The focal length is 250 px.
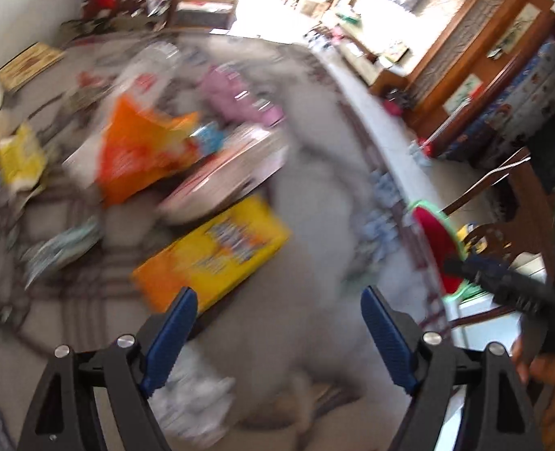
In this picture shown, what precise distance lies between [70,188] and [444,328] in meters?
0.532

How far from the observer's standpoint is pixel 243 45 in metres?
0.470

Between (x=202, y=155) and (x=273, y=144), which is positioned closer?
(x=202, y=155)

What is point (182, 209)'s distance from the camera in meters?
0.201

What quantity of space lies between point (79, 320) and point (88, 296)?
0.026m

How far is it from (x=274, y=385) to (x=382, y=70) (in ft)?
9.000

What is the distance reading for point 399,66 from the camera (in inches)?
85.61

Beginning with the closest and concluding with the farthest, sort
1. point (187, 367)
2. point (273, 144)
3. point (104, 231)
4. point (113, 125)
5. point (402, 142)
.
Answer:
point (113, 125) → point (187, 367) → point (104, 231) → point (273, 144) → point (402, 142)

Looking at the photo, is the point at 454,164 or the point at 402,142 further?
the point at 454,164

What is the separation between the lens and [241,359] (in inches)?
8.00

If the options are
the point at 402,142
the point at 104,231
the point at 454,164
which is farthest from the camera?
the point at 454,164

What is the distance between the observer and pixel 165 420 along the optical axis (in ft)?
0.499

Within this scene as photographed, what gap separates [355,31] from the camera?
244.1cm

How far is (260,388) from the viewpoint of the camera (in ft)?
0.639

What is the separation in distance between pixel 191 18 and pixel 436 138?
91.27 inches

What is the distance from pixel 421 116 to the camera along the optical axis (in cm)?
203.4

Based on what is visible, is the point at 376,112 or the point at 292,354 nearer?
the point at 292,354

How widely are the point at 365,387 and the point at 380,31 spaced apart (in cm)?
365.0

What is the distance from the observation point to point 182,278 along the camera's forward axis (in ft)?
0.605

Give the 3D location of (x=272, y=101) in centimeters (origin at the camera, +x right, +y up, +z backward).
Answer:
(-0.9, 21.0, -38.7)

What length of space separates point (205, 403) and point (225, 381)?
0.030m

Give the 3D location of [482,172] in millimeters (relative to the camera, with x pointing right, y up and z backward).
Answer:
(2927, 750, -2613)

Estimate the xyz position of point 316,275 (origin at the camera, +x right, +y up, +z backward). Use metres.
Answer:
(0.043, -0.055, -0.266)
